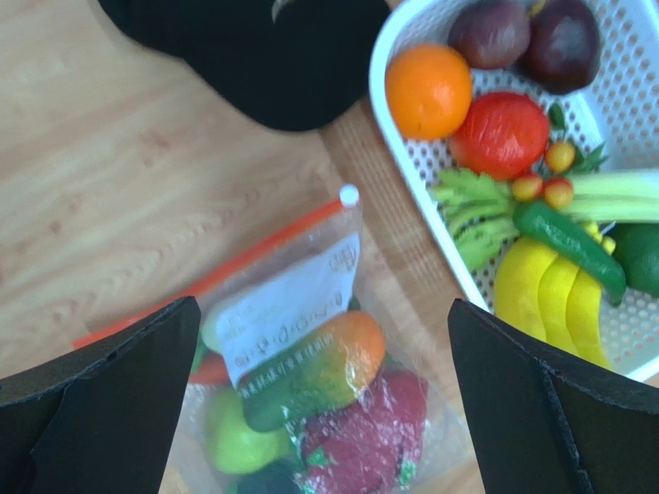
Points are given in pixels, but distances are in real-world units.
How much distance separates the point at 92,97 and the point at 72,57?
0.116 feet

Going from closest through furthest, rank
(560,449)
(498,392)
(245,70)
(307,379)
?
(560,449) → (498,392) → (307,379) → (245,70)

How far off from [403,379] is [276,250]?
0.496ft

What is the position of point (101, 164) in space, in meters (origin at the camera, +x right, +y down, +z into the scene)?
(-0.194, -0.071, 0.378)

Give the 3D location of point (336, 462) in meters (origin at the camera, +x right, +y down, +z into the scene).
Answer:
(0.006, 0.165, 0.339)

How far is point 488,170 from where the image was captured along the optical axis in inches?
14.93

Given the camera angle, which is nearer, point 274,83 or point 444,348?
point 274,83

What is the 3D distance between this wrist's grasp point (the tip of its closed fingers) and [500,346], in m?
0.060

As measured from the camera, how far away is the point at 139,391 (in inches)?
3.97

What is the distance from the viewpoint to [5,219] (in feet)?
1.214

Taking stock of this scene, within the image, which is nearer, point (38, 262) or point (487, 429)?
point (487, 429)

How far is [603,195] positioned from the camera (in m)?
0.382

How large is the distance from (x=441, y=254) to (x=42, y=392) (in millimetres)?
391

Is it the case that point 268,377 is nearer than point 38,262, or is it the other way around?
point 268,377

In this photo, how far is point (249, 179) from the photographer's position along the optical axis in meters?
0.397

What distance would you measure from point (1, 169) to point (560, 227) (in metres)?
0.472

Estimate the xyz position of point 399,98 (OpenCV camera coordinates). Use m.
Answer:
(0.054, -0.115, 0.347)

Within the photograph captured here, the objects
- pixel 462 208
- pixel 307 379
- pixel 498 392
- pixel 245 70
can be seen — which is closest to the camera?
pixel 498 392

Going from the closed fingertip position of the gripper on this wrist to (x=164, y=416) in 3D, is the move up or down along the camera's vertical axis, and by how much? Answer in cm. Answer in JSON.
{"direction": "down", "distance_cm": 2.5}

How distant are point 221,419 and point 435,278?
9.04 inches

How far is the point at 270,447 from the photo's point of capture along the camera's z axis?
0.345m

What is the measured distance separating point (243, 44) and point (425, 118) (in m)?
0.154

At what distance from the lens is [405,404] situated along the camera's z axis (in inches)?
13.60

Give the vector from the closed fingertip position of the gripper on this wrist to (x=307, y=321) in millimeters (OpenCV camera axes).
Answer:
(-15, 37, 193)

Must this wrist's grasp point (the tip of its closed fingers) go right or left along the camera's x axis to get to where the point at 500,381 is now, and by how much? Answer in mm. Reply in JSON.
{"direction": "right", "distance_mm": 42}

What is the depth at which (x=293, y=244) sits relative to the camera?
0.388m

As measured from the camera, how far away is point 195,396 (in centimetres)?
37.6
